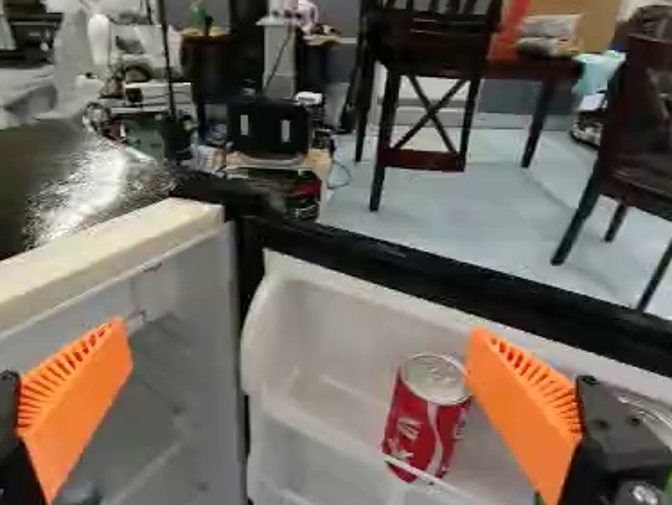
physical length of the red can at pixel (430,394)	3.5 inches
